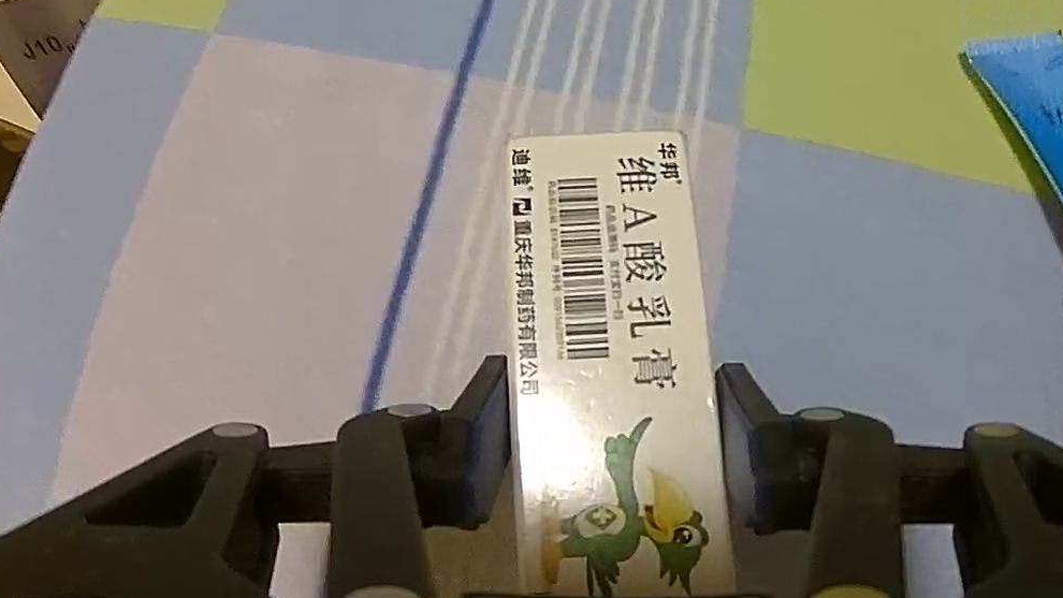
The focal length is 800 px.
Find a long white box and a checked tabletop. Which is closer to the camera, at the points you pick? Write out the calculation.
Long white box: at (613, 321), depth ≈ 14.4 cm
Checked tabletop: at (296, 63), depth ≈ 19.9 cm
Compare the depths: 14.4 < 19.9
Closer to the camera: long white box
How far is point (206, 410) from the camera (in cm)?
16.1
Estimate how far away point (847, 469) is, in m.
0.09
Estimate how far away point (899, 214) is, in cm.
19.7
